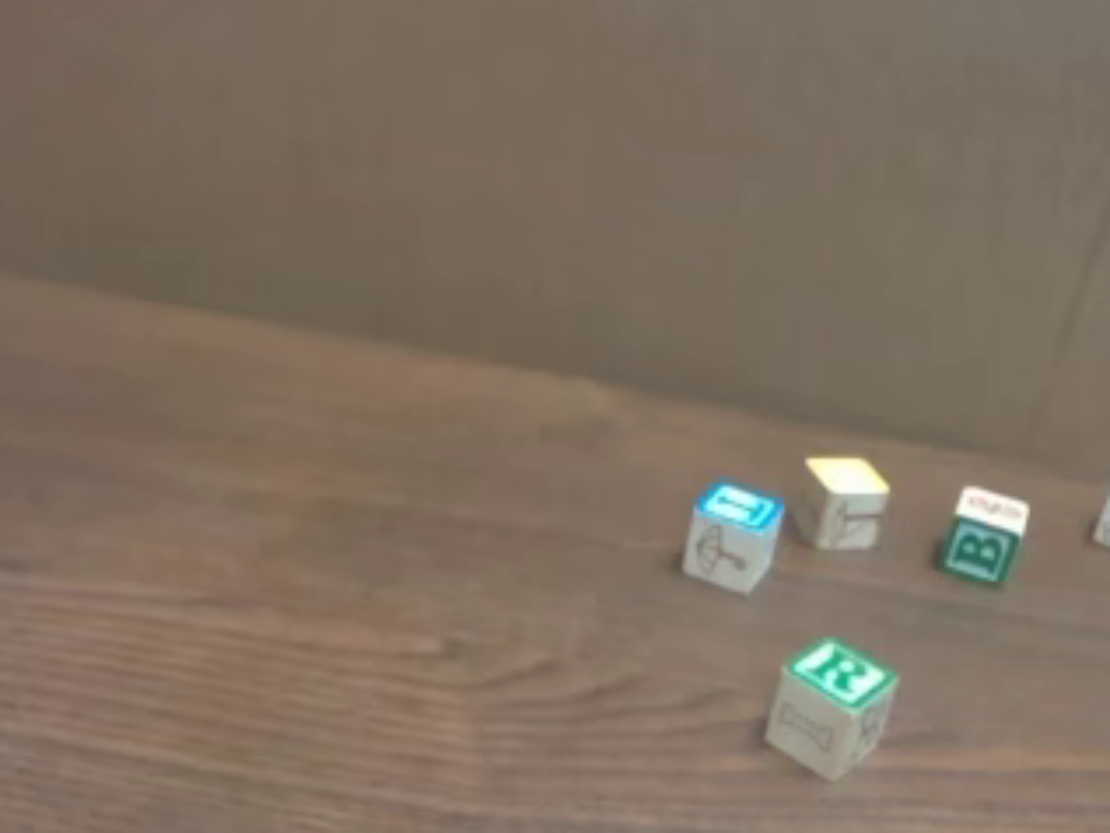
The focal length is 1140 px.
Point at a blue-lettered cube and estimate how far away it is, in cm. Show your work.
Location: (733, 516)
Endpoints: (719, 586), (746, 492)
Size in the image = sqrt((746 - 719)**2 + (586 - 492)**2) = 98 px
Actual size ~ 4.0 cm
Distance from the camera = focal length * actual size / size in the image = 1140 * 4.0 / 98 = 46.5 cm
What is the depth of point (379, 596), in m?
0.417
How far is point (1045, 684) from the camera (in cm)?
44.3
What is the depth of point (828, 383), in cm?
61.9
